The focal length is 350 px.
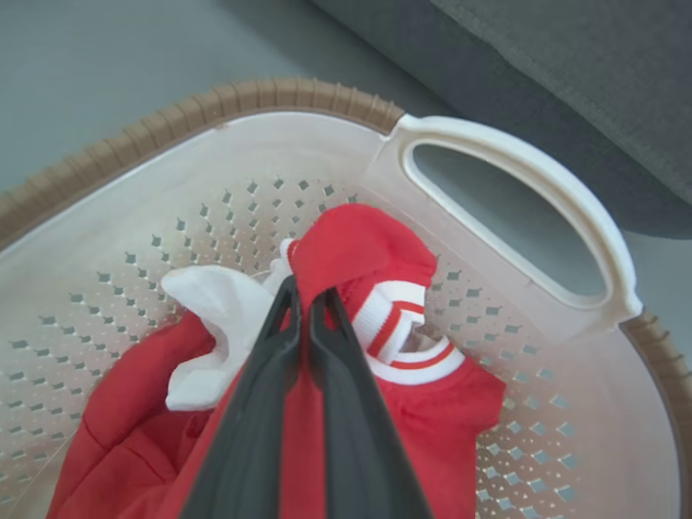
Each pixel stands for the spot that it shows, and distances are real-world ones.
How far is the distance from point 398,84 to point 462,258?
0.27m

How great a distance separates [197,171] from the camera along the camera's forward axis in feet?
0.44

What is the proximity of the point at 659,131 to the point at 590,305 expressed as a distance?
0.495ft

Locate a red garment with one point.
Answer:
(359, 244)

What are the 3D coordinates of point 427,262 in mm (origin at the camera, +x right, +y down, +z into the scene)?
(31, 1, 137)

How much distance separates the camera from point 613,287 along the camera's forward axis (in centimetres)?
13.3

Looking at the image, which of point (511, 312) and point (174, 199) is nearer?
point (174, 199)

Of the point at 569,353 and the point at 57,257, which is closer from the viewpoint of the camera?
the point at 57,257

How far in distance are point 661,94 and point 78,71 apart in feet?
1.33

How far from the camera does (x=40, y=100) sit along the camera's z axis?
24.4 centimetres

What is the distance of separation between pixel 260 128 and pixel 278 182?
31 millimetres

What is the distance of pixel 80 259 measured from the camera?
0.379ft

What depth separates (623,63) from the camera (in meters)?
0.21

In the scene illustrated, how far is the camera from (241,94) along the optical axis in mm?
125

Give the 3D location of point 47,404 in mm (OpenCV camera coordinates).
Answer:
(-141, 69, 143)

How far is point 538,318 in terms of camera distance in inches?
6.28

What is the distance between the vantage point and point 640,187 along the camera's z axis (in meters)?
0.25

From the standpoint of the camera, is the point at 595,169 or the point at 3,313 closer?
the point at 3,313
